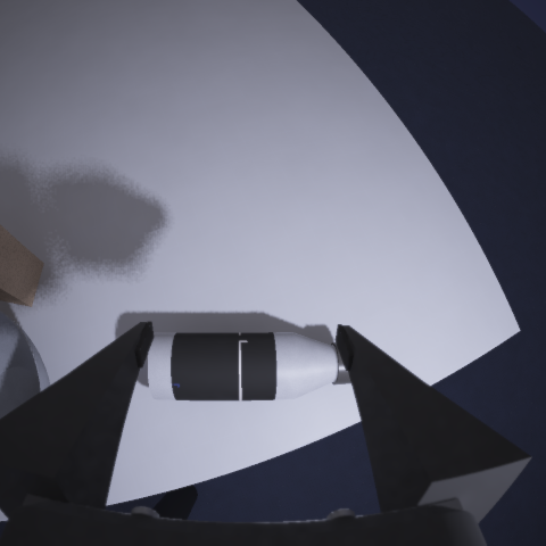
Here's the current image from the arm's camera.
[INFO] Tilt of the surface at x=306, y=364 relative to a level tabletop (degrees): 22
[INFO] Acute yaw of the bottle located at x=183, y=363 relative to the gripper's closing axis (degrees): 2
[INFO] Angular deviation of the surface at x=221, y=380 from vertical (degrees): 62
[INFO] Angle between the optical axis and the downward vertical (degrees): 22
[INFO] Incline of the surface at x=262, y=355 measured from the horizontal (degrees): 11
